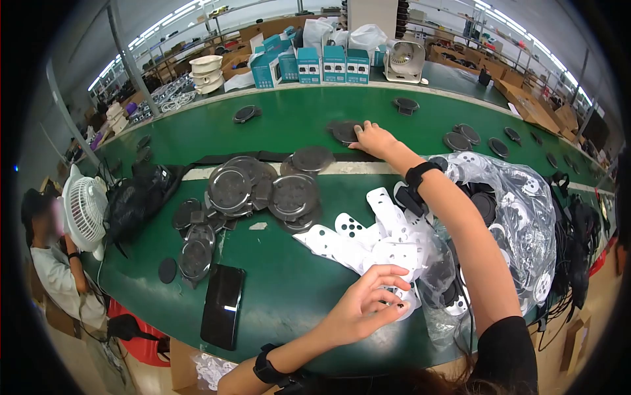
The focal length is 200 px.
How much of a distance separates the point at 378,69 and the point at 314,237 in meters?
0.81

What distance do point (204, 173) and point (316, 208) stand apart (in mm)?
327

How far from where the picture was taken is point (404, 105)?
0.55 metres

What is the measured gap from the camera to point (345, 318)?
19.2 centimetres

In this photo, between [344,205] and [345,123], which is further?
[345,123]

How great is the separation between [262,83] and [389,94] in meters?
0.52

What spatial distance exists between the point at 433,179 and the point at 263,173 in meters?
0.33

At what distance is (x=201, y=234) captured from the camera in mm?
354

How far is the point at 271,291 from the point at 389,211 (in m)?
0.26

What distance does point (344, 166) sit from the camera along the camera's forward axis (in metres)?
0.45

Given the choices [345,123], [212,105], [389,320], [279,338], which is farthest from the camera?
[212,105]

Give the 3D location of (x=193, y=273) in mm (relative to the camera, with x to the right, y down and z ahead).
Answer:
(-249, 141, 307)

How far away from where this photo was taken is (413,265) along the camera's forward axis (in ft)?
0.97

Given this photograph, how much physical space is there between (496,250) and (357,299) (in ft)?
0.60

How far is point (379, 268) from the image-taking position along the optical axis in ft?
0.74

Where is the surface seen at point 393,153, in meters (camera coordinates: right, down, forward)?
(0.131, -0.088, 0.362)

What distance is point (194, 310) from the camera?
0.917 ft

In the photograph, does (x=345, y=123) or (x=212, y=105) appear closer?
(x=345, y=123)

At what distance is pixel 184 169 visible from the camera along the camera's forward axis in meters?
0.47

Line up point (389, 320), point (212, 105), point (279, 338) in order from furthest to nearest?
point (212, 105)
point (279, 338)
point (389, 320)

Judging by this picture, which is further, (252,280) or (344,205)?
(344,205)

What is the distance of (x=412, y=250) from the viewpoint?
30.2cm

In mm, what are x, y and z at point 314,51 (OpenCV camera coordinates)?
(-35, -520, 571)
